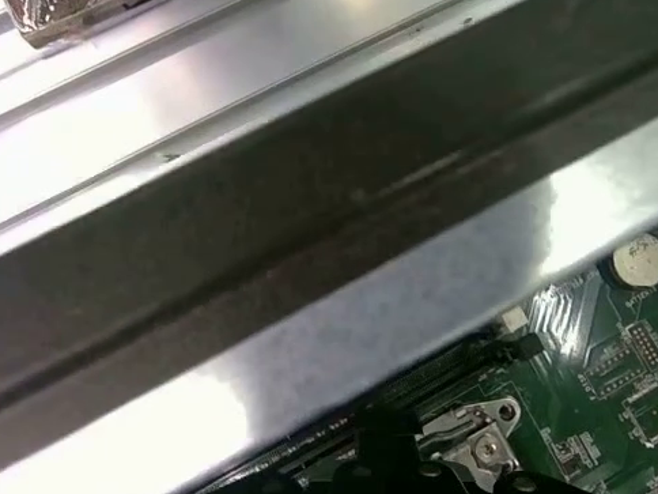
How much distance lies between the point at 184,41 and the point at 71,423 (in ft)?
0.705

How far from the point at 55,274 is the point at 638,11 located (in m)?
0.045

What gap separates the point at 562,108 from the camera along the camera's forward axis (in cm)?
3.7

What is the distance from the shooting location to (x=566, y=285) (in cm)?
18.7

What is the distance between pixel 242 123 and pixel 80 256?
7.57 inches

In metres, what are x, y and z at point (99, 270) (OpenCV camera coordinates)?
(-0.015, 0.001, 0.036)

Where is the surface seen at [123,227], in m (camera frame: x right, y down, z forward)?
(-0.013, -0.001, 0.036)

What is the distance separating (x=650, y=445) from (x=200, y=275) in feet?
0.657

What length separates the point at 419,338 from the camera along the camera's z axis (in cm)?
3.6

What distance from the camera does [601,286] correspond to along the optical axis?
0.614 ft

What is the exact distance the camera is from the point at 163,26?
223mm

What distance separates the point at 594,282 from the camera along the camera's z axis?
18.7 cm

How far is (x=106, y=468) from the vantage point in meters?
0.035

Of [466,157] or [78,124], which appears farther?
[78,124]

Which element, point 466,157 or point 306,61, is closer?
point 466,157

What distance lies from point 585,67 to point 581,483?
184mm

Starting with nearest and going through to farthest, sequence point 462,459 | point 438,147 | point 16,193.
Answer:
point 438,147 → point 462,459 → point 16,193

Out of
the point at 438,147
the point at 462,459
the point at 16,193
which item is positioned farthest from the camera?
the point at 16,193

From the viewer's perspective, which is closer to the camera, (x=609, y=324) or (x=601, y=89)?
(x=601, y=89)

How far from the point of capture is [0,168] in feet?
0.710

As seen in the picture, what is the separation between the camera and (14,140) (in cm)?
21.8

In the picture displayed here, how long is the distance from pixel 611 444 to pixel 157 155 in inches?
7.86

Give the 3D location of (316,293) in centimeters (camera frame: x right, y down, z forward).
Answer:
(-0.1, 0.3, 3.6)
